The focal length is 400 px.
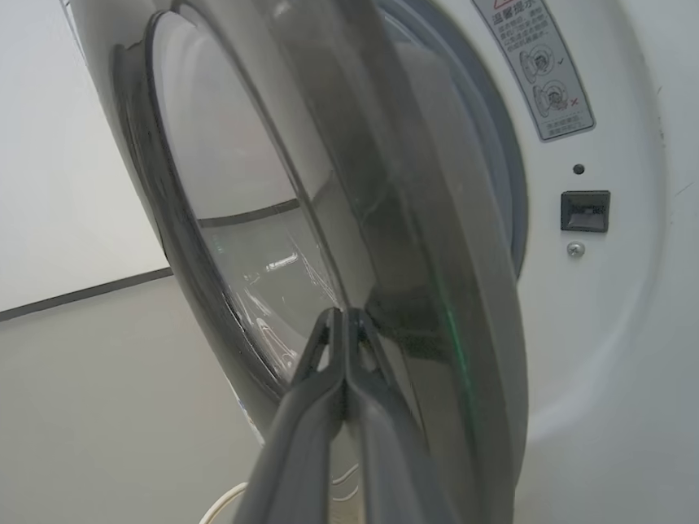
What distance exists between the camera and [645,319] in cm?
17.6

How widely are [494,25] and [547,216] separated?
0.091 meters

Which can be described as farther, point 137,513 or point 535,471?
point 137,513

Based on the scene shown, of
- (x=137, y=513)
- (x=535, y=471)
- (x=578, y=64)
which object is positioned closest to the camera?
(x=578, y=64)

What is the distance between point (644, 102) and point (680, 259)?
62mm

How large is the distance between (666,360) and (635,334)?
0.051 feet

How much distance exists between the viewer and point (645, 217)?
161 mm

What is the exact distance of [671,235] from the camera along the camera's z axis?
0.504 ft

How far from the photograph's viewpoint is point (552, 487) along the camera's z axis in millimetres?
253

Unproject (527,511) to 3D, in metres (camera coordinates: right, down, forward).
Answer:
(0.124, 0.174, 0.282)

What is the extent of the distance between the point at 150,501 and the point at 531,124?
2.480 feet

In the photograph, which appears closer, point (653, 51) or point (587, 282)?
point (653, 51)

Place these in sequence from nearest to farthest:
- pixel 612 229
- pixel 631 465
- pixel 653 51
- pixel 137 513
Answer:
1. pixel 653 51
2. pixel 612 229
3. pixel 631 465
4. pixel 137 513

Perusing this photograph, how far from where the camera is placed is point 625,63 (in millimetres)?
142

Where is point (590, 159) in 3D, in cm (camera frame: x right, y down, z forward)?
(10.3, -4.4, 17.2)

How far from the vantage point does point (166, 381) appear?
2.995 ft

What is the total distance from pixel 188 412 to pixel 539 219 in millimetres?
809

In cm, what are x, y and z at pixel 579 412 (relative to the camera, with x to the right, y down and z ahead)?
(12.4, 8.1, 21.9)

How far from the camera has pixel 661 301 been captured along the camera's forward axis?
16.7 cm

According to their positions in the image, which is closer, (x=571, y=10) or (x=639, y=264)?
(x=571, y=10)

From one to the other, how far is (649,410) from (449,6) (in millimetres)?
210

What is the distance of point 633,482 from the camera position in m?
0.214

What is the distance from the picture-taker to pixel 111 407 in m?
0.861
